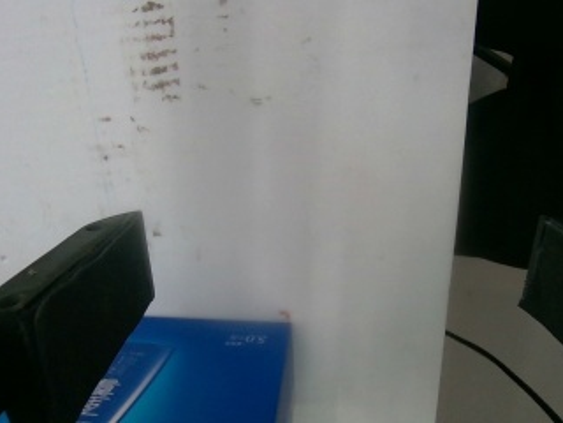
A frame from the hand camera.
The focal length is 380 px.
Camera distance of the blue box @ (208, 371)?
29.4cm.

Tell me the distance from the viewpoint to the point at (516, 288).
103.9cm.

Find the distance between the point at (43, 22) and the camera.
30.3cm.

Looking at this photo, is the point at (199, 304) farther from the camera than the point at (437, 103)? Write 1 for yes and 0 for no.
1

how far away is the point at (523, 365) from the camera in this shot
110.9cm.

